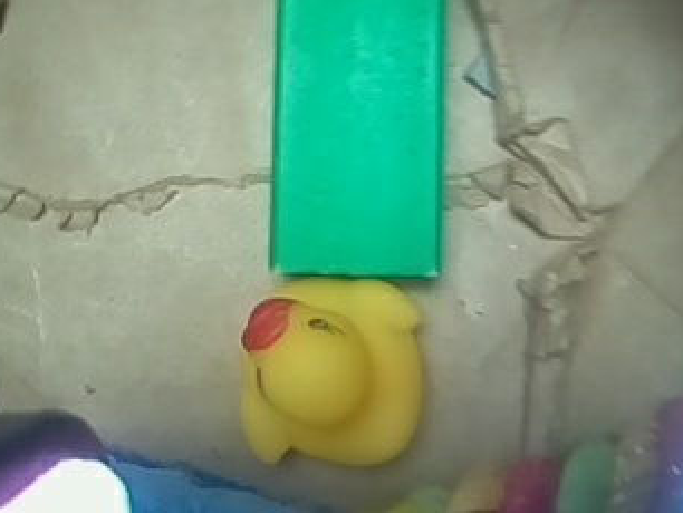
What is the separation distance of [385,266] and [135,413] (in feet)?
0.179

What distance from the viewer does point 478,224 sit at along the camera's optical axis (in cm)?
13.5

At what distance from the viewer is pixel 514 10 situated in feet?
0.437

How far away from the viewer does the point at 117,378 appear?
13.8cm

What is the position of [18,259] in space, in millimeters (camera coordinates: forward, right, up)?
(139, -60, -1)

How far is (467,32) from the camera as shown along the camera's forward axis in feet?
0.444

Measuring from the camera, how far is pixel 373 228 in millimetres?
122

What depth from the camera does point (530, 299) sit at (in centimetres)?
13.0

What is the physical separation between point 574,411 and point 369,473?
0.039 meters

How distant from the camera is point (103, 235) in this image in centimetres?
14.0

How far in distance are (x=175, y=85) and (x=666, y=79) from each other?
0.093 metres

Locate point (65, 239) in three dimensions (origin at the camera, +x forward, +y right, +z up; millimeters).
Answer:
(139, -52, 3)

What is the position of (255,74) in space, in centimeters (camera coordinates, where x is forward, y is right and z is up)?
(14.0, -1.7, 3.5)

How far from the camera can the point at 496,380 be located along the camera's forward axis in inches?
5.29

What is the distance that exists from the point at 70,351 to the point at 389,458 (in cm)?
6.2

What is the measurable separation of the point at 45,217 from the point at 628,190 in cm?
10.9

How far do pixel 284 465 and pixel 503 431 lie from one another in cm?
4.0

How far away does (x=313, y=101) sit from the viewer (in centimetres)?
12.2
